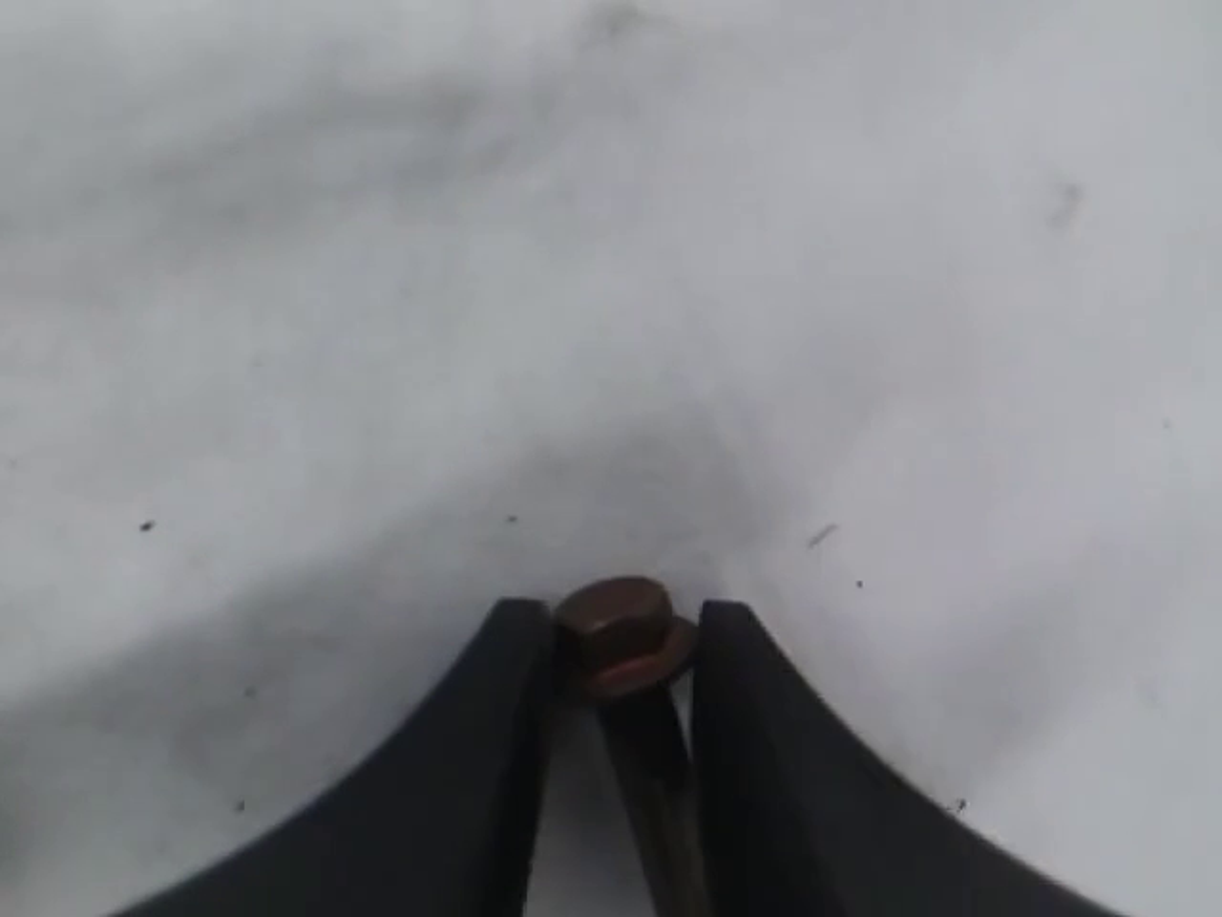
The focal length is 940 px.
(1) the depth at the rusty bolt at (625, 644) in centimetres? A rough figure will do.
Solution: 11 cm.
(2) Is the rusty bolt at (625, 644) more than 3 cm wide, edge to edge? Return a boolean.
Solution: False
